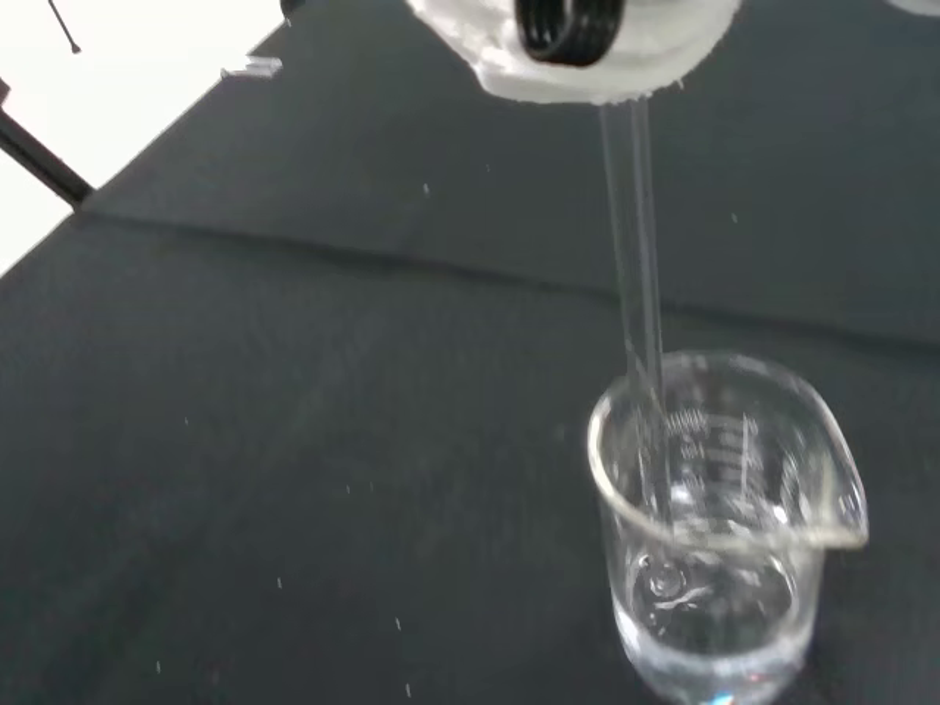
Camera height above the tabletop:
29.8 cm
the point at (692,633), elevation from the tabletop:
3.5 cm
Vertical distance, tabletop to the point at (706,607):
3.8 cm
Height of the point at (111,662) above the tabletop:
0.0 cm
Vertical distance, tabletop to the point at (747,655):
3.0 cm
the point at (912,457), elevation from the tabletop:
0.0 cm
